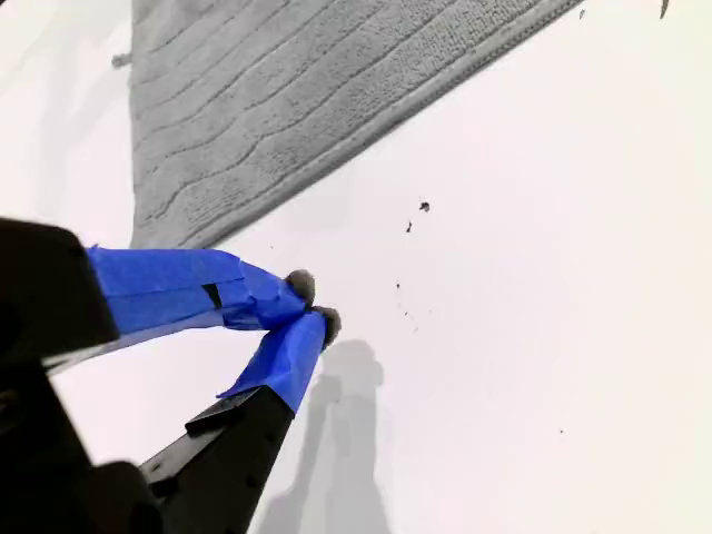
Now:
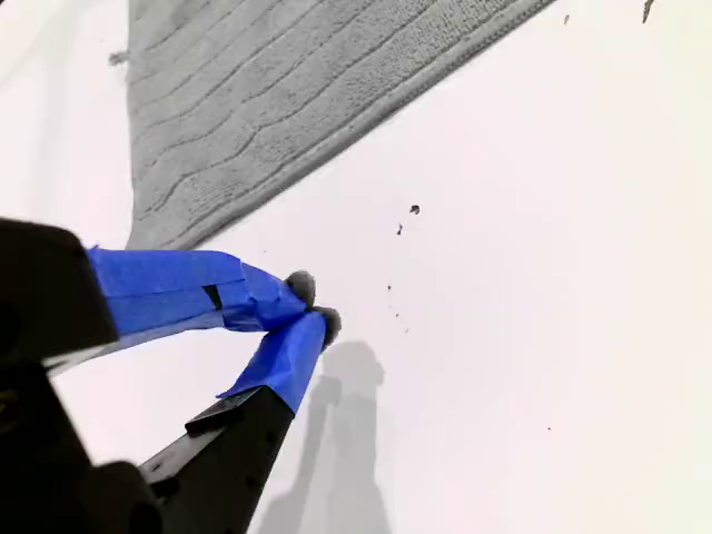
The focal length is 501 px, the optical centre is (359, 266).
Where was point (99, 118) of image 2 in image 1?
[103, 118]
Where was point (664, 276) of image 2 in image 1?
[672, 292]
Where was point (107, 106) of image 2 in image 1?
[111, 105]
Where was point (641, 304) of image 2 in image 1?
[648, 320]
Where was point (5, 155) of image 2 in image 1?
[9, 153]
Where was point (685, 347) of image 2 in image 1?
[692, 366]
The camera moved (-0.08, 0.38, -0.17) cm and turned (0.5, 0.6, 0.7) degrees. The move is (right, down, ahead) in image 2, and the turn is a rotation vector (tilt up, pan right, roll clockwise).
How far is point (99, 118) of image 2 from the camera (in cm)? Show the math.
Same point in image 1: (103, 118)
Lens distortion: small
Corrected for the turn = (103, 118) rotated by (-0.5, -0.6, -0.7) degrees = (95, 125)
Shift in y = 125 - 118 = 7 px, too small to triangulate
Depth by eye ≈ 25.4 cm
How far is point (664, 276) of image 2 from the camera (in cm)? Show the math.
Same point in image 1: (672, 292)
Lens distortion: small
Corrected for the turn = (672, 292) rotated by (-0.5, -0.6, -0.7) degrees = (665, 292)
Shift in y = 292 - 276 = 16 px
Pixels from centre = 292 - 266 = 26 px
Depth = (focal length · move down - pixels from centre · move ahead) / shift = (501 · 0.38 - 26 · (-0.17)) / 16 = (190.38 - (-4.42)) / 16 = 194.8 / 16 = 12.2 cm
